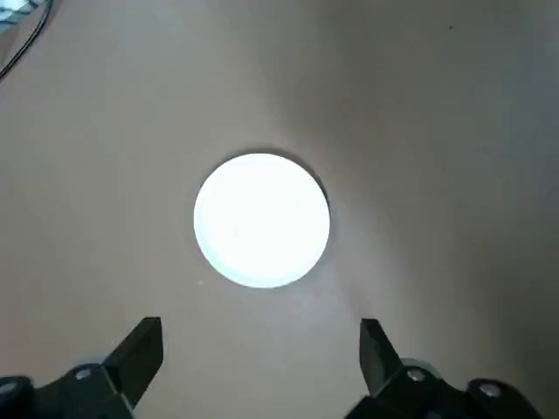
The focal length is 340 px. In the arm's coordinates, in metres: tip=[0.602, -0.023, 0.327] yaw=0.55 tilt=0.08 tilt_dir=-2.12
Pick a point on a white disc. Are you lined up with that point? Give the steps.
White disc: pixel (263, 213)
Where the gripper would land: (295, 213)
Error right in the picture ~ -0.044 m
Error up in the picture ~ 0.000 m
Picture right, in the arm's axes = (cos(yaw), sin(yaw)) = (cos(0.55), sin(0.55)) = (0.853, 0.523)
Picture up, in the arm's axes = (-sin(yaw), cos(yaw)) = (-0.523, 0.853)
Move = error right * picture right + error up * picture up = -0.044 * (0.853, 0.523) + 0.000 * (-0.523, 0.853) = (-0.038, -0.023) m
New position = tip + move = (0.602, -0.023) + (-0.038, -0.023) = (0.564, -0.046) m
Distance to move = sqrt((-0.038)**2 + (-0.023)**2) = 0.044 m
Lined up (within 0.02 m)? 0.044 >= 0.02, so no
